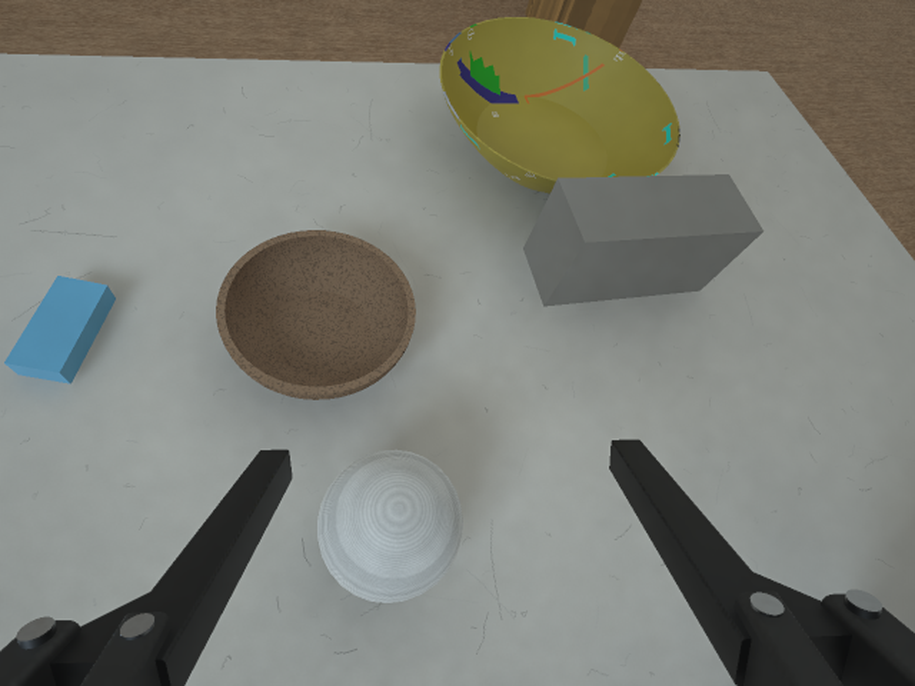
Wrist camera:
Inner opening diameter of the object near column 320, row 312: 0.08 m
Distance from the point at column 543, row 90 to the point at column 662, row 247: 0.18 m
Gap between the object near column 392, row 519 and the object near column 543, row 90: 0.17 m
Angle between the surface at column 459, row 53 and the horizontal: 57 deg
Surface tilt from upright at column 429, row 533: 61 deg
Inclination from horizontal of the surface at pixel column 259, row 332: 38 deg
